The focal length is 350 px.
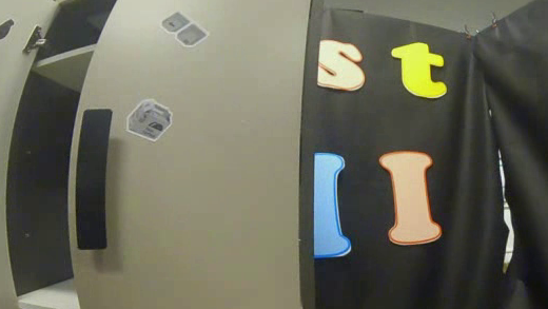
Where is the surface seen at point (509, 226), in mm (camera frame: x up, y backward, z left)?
(-237, -876, -763)

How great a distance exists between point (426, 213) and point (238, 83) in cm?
77.2

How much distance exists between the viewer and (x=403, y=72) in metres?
1.120

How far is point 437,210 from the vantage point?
931 mm

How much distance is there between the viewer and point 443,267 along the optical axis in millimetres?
874

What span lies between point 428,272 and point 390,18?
1.120 meters

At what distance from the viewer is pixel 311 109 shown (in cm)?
41.4

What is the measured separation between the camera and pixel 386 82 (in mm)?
1097

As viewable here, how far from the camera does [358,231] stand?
892mm

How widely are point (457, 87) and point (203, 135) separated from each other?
1.066m

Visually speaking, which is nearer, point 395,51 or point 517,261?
point 517,261

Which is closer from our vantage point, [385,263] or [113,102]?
[113,102]

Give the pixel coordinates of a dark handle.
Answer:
[93,177]

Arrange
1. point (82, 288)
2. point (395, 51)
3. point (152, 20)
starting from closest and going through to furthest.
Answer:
point (82, 288) < point (152, 20) < point (395, 51)

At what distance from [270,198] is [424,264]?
723mm

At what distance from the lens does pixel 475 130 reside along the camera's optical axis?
3.343 ft

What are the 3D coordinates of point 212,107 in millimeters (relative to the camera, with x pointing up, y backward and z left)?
(68, -408, 77)

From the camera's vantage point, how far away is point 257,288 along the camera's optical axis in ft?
1.209
